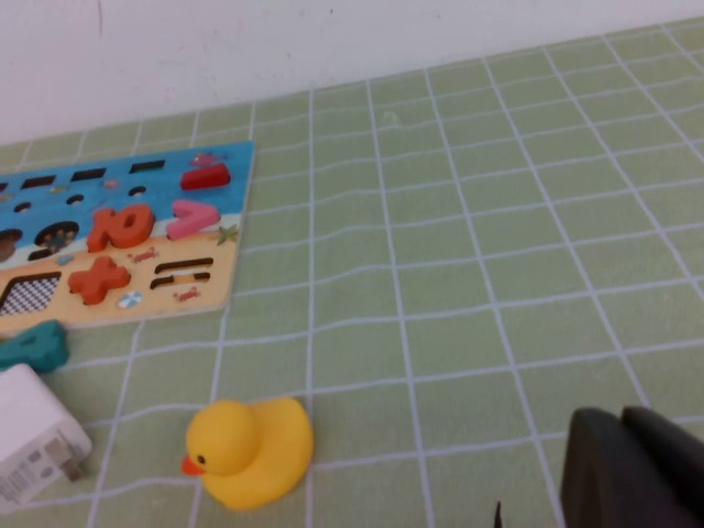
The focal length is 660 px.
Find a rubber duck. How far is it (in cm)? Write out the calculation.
Pixel: (250, 449)
Edge pixels: (184, 457), (312, 452)
Size in pixels = √((312 - 184)² + (457 - 452)²) = 128 px
Physical size ≈ 5.3 cm
Depth = focal length · physical size / size in pixels = 660 · 5.3 / 128 = 27.3 cm
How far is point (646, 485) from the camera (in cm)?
8.7
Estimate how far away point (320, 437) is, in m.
0.299
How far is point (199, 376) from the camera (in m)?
0.338
